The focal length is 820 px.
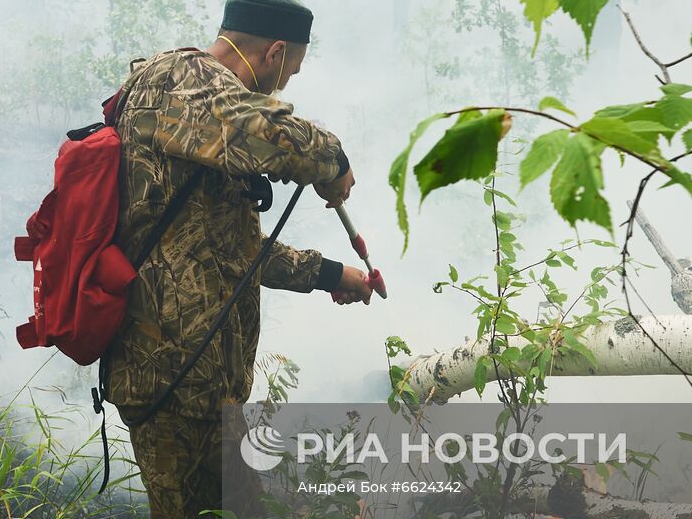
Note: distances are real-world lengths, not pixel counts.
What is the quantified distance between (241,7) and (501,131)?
65.6 inches

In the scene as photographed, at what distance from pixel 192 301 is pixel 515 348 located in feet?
2.97

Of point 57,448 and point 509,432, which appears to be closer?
point 509,432

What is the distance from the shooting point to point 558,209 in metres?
0.70

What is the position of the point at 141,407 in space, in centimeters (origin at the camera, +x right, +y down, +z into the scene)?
(-54, 39, 213)

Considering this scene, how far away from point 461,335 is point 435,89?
182 centimetres

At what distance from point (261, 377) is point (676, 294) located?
3002mm

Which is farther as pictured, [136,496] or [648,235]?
[136,496]

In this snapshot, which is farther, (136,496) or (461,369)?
(136,496)

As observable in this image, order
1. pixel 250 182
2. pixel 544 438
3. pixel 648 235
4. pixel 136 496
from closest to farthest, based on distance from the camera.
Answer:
pixel 250 182
pixel 544 438
pixel 648 235
pixel 136 496

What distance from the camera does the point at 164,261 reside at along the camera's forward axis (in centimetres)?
209

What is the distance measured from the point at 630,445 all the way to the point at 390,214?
3.35 metres

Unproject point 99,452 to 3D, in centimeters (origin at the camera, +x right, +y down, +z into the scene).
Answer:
(-132, 103, 431)

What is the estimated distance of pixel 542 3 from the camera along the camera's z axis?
33.7 inches

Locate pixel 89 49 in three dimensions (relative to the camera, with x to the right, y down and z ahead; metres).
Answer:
(-1.91, -1.57, 5.86)

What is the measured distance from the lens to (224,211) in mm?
2152

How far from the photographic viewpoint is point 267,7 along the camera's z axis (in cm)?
223

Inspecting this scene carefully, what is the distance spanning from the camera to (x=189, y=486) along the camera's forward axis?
2199 mm

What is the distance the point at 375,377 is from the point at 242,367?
132 inches

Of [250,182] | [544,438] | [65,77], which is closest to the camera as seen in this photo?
[250,182]

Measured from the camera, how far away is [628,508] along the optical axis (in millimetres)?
2484

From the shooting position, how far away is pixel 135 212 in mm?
2063

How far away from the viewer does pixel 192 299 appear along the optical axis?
210 cm
